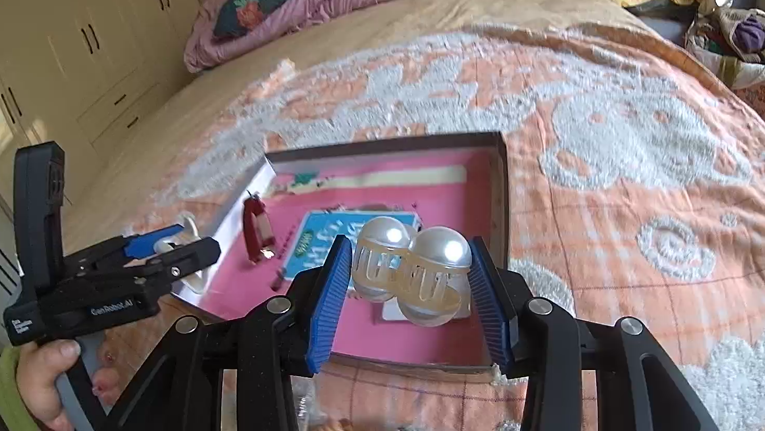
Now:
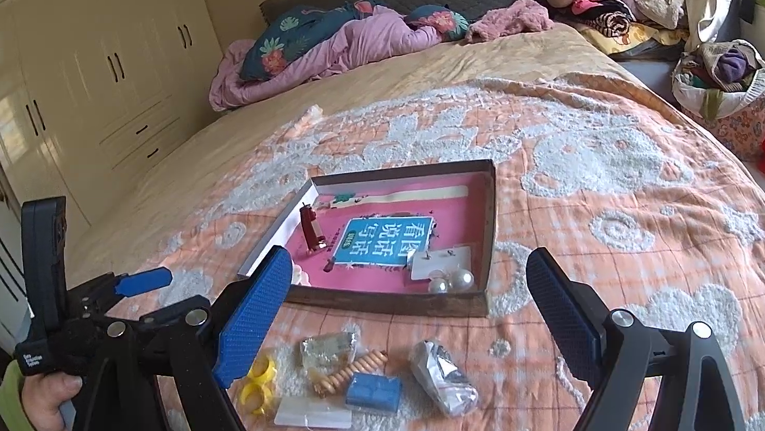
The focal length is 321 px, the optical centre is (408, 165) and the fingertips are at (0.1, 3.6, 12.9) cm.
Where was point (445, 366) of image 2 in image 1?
out of view
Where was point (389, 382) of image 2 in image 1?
out of view
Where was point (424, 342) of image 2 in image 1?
out of view
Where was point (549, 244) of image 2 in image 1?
[584, 268]
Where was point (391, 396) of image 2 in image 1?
out of view
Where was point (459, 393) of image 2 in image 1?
out of view
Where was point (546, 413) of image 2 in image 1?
out of view
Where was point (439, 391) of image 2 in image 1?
out of view
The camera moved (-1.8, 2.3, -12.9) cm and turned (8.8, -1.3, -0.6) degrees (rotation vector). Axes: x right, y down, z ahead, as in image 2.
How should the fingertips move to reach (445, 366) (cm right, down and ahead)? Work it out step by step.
Match in image 1: out of view, so can't triangulate
Depth ≈ 22.0 cm
Right of the camera ≈ 3.0 cm
Down from the camera ≈ 16.2 cm
From the fingertips = (right, down, depth) − fingertips = (3.0, 16.2, 22.0) − (0.1, 3.6, 12.9) = (2.9, 12.6, 9.1) cm
Would closing now pinch that exact spot? no
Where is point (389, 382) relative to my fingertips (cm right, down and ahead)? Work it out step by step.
Match in image 1: out of view, so can't triangulate
Depth ≈ 22.2 cm
Right of the camera ≈ -1.6 cm
Down from the camera ≈ 18.1 cm
From the fingertips = (right, down, depth) − fingertips = (-1.6, 18.1, 22.2) − (0.1, 3.6, 12.9) = (-1.7, 14.5, 9.3) cm
Would closing now pinch that exact spot? no
